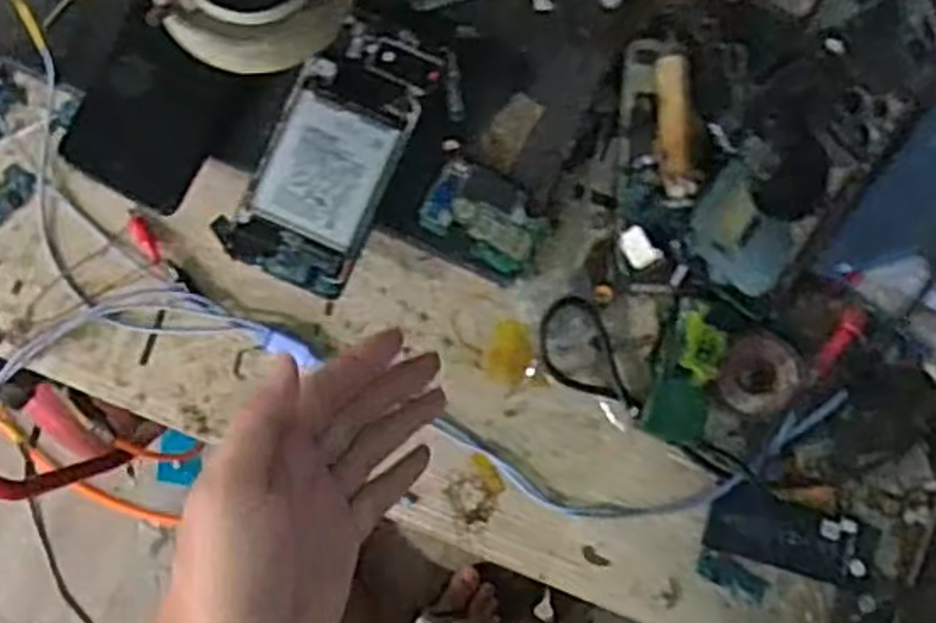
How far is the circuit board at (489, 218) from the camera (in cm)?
57.2
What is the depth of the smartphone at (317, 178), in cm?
54.9
